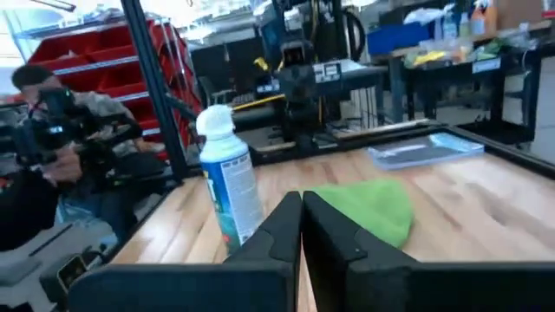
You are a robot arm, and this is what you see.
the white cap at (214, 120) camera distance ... 14.2 inches
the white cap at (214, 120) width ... 1.8 inches
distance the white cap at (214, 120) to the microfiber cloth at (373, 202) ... 9.9 inches
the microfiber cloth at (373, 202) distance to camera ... 16.2 inches
